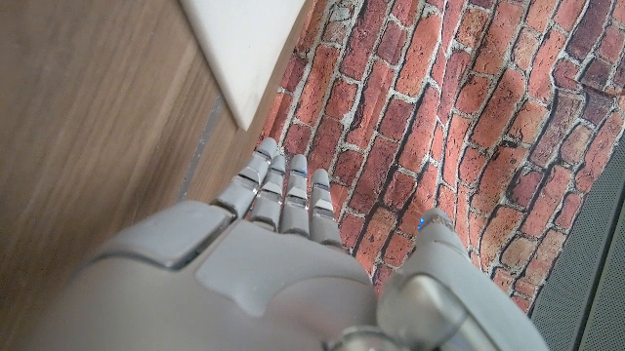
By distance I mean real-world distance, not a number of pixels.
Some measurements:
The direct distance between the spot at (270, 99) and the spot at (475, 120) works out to 0.529 meters.
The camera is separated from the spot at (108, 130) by 0.130 meters.
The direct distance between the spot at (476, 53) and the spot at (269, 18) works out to 0.559 meters.
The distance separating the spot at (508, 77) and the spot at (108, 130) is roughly 0.754 meters.
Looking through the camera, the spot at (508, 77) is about 0.536 meters away.
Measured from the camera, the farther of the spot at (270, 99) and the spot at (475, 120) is the spot at (475, 120).
